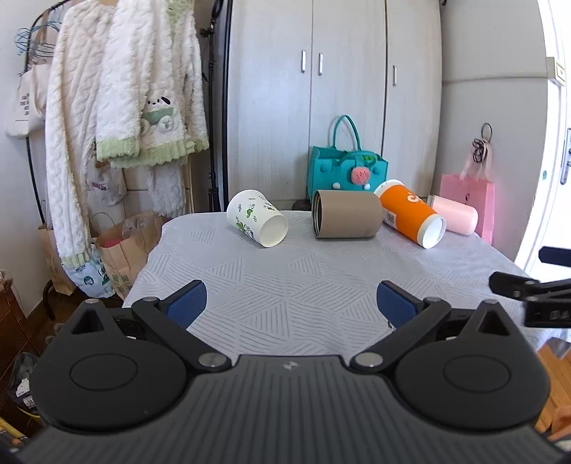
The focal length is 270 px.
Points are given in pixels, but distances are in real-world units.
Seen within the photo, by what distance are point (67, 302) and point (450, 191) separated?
1934mm

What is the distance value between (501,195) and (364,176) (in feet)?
1.899

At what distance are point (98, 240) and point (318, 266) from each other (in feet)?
3.227

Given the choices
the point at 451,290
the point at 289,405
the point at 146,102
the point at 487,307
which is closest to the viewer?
the point at 289,405

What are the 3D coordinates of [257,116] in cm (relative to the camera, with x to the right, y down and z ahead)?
(-12.4, -41.1, 100.4)

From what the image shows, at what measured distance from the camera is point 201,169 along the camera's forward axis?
1.292m

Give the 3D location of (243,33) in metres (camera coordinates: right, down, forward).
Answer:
(-0.180, -0.740, 0.858)

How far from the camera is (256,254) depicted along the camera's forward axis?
0.369 meters

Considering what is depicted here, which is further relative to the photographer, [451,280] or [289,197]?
[289,197]

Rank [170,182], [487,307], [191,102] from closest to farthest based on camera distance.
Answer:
[487,307] → [191,102] → [170,182]

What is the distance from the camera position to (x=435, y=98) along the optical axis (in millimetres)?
1094

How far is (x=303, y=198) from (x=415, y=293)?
2.940 feet

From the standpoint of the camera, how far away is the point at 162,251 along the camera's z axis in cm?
34.8

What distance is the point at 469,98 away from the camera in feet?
3.037

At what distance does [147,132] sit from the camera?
64.6cm

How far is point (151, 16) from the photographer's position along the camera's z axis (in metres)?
0.481

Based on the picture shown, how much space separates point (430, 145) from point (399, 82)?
358 mm

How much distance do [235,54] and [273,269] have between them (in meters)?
0.924

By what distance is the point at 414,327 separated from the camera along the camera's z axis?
75 mm

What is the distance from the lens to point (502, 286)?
6.25 inches

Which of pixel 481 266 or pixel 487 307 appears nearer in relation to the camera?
pixel 487 307

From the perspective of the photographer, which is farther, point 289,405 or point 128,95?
point 128,95

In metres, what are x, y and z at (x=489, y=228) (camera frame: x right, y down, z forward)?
(0.790, 0.032, 0.829)
